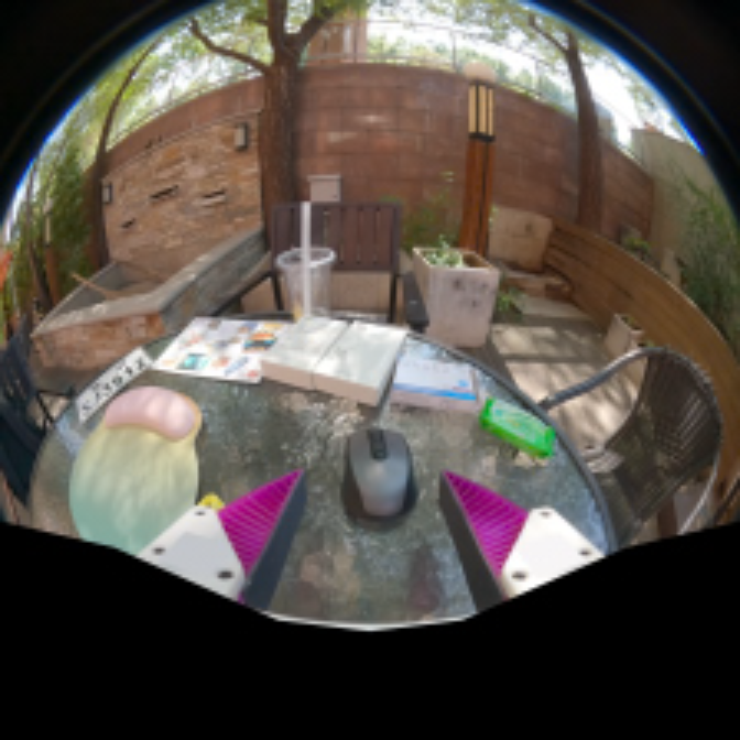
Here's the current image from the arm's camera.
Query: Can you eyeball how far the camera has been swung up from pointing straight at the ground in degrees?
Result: 51
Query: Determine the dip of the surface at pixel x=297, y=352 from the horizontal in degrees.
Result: 2
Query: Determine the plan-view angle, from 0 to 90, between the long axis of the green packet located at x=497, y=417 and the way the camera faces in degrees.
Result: 52
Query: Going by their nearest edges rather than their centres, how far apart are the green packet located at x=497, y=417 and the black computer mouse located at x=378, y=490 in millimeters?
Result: 93
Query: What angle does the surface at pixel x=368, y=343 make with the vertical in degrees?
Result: 88
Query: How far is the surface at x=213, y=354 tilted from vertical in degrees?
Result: 90
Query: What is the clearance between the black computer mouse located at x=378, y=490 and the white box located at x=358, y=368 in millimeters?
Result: 56
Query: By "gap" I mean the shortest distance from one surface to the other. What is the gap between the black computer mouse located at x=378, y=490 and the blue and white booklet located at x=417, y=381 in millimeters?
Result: 64
